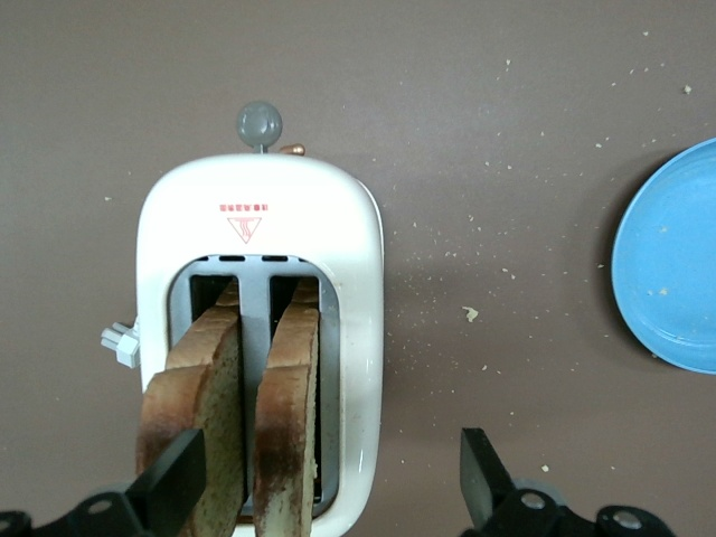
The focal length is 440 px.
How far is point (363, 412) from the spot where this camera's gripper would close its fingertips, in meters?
0.067

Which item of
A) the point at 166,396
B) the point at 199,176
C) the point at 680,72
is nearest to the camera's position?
the point at 166,396

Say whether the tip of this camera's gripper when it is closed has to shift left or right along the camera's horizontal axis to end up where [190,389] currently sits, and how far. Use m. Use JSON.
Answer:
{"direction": "left", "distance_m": 0.055}

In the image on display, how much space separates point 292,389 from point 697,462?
43.6 cm

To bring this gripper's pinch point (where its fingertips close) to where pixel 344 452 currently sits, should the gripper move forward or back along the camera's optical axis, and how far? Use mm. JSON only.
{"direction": "forward", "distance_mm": 67}

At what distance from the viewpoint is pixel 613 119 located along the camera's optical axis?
0.356m

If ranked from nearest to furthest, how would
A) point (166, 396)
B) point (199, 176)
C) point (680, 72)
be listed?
1. point (166, 396)
2. point (199, 176)
3. point (680, 72)

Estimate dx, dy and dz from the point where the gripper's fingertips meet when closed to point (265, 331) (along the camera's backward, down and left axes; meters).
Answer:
(-0.062, -0.032, 0.040)

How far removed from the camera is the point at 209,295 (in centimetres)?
23.9

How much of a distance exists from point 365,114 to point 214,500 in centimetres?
29.5

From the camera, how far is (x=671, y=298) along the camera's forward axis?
14.61 inches

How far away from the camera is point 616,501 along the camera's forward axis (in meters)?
0.409

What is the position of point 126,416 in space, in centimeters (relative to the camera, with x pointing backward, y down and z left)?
(-40.1, 13.4, 21.9)

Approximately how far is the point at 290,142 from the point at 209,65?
0.294 ft

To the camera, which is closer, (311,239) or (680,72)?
(311,239)

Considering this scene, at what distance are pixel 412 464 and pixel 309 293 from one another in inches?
9.99

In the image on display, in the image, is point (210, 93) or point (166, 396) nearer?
point (166, 396)

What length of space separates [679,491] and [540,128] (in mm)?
363

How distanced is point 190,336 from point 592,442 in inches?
14.91

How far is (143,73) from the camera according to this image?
35.4 cm

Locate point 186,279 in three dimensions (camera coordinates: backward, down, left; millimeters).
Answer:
(-221, 3, 90)

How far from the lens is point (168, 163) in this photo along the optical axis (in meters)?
0.365

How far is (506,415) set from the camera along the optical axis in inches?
15.63

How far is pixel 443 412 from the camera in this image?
0.397 metres

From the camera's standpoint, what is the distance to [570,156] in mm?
361

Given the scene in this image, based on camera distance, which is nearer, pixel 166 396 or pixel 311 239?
pixel 166 396

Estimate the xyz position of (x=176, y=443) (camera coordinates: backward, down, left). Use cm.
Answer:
(-13.6, 5.4, 5.9)
